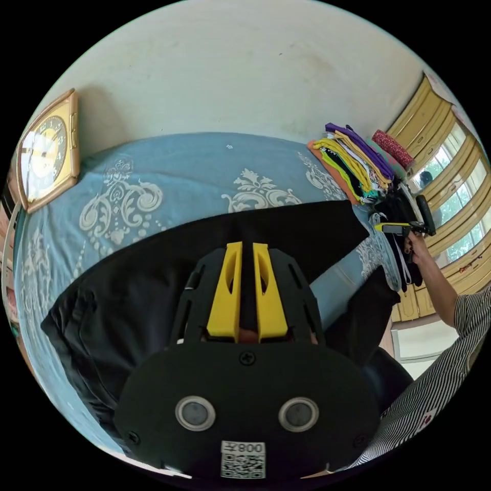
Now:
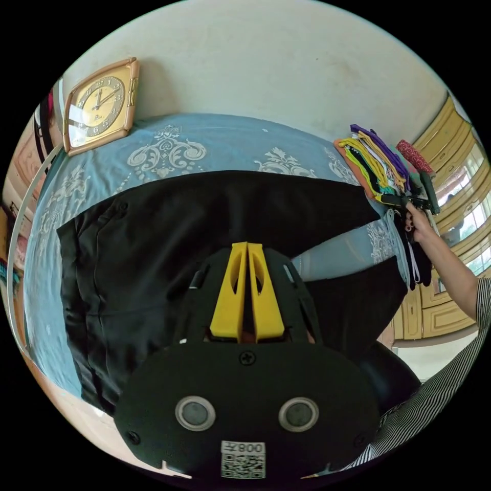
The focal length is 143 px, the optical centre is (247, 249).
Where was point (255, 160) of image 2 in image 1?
[223, 195]
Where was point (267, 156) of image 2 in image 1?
[236, 184]
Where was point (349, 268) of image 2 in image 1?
[341, 300]
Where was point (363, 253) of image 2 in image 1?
[354, 277]
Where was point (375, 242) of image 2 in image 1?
[364, 256]
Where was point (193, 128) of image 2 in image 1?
[146, 160]
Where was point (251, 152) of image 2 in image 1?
[217, 184]
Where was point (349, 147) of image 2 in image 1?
[325, 148]
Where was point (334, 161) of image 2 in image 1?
[311, 169]
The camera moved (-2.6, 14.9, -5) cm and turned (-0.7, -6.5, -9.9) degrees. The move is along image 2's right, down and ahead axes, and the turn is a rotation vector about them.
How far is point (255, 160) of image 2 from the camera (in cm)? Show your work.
Match in image 1: (223, 195)
Lens distortion: too large to triangulate
Depth ≈ 47.0 cm
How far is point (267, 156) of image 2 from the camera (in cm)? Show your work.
Match in image 1: (236, 184)
Lens distortion: too large to triangulate
Depth ≈ 49.9 cm
